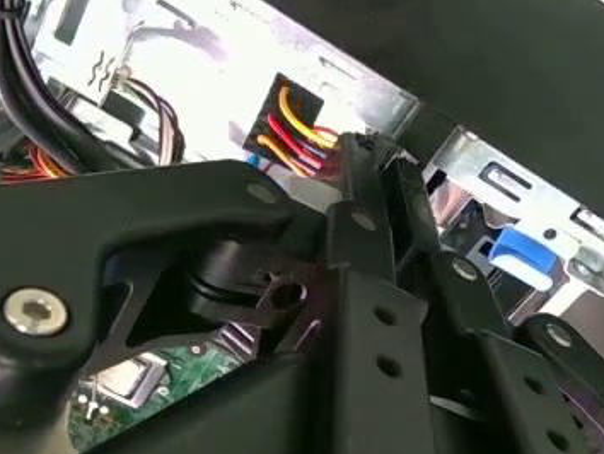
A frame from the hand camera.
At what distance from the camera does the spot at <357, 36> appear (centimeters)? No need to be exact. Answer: 14
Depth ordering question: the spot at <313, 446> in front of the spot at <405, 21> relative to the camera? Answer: yes
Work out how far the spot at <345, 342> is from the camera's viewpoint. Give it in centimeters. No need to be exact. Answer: 8
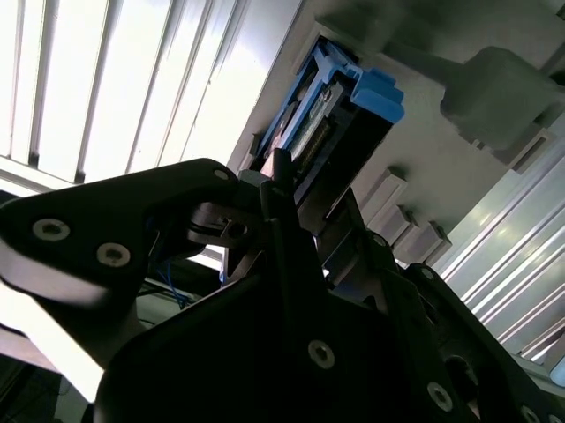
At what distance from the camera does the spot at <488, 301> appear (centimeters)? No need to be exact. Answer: 37
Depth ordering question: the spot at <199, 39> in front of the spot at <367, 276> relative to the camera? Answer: no
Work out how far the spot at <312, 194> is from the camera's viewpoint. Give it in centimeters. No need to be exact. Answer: 14
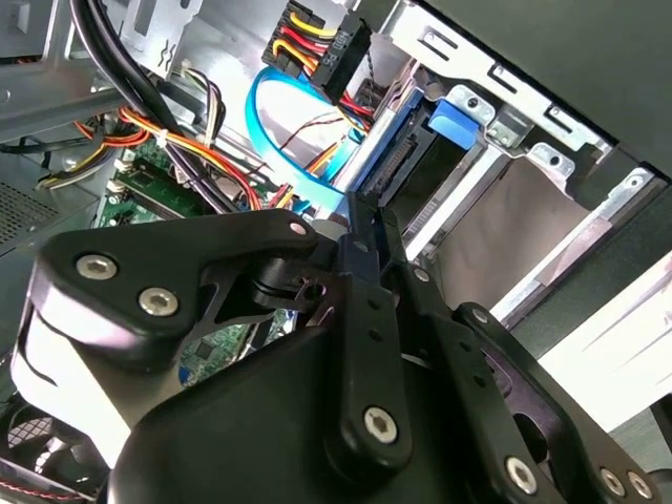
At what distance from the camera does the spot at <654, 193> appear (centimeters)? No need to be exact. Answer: 13
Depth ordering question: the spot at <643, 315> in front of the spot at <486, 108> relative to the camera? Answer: no
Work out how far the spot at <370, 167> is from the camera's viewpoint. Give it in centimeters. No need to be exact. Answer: 17
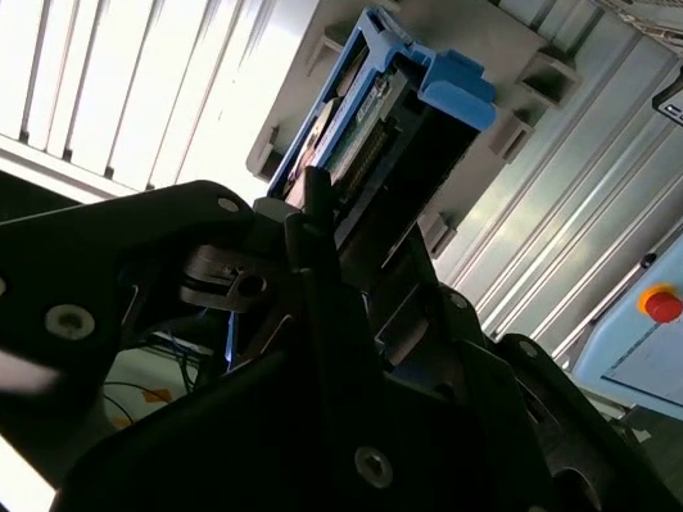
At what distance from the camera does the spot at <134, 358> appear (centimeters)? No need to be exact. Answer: 146
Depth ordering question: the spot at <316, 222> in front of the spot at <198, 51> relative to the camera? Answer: yes
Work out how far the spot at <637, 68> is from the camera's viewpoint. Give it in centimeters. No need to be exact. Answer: 43
